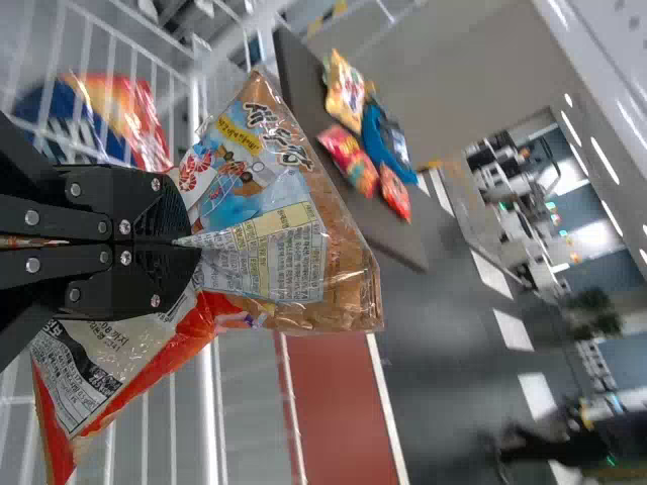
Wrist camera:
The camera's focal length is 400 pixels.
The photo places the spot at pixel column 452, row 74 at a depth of 176 centimetres.
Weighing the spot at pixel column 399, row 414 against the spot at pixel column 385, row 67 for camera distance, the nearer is the spot at pixel column 385, row 67.
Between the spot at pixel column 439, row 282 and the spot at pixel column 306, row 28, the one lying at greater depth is the spot at pixel column 439, row 282.
